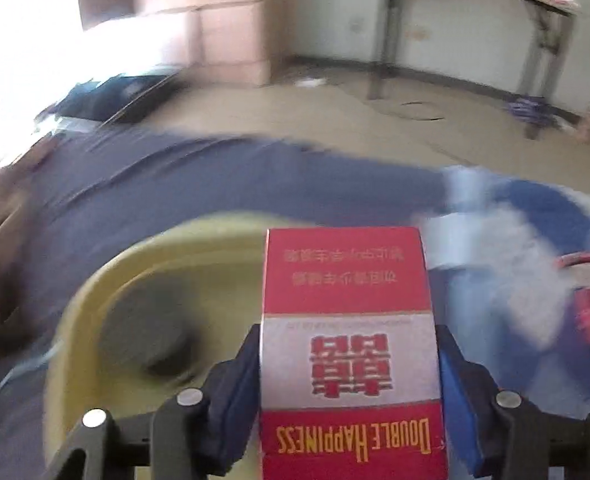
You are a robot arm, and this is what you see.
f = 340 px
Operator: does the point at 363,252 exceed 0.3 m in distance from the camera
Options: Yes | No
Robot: No
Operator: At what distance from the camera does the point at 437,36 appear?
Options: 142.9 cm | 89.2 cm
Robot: 142.9 cm
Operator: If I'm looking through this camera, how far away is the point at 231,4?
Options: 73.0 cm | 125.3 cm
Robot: 125.3 cm
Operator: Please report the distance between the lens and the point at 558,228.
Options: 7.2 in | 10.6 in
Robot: 10.6 in
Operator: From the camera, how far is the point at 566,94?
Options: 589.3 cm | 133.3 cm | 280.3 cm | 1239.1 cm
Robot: 133.3 cm
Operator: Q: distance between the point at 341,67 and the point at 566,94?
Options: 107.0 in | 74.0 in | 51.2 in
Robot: 51.2 in
